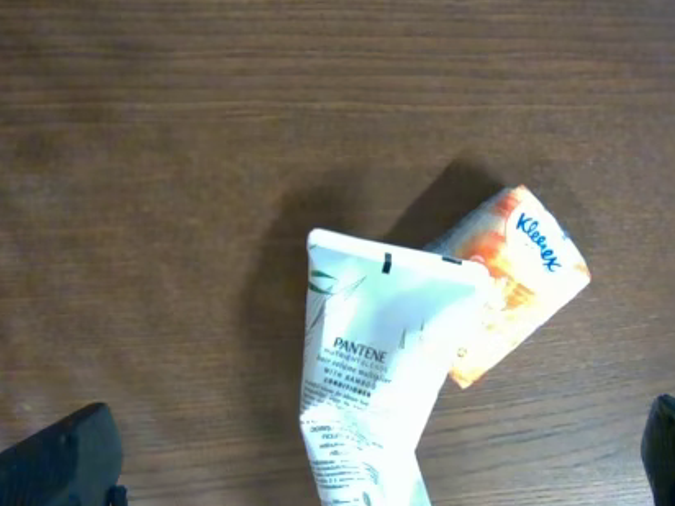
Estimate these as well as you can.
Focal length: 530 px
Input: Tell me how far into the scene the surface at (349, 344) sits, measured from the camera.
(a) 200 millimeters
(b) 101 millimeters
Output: (a) 200 millimeters
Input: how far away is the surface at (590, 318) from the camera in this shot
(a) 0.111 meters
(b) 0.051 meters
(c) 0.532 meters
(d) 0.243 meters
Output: (d) 0.243 meters
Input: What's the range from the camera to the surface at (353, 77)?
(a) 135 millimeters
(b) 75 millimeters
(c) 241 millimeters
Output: (c) 241 millimeters
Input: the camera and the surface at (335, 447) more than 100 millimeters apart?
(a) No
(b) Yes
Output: (b) Yes
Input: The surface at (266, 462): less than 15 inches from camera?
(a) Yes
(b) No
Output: (a) Yes
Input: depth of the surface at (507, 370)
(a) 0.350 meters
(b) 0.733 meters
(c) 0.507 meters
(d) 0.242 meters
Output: (d) 0.242 meters
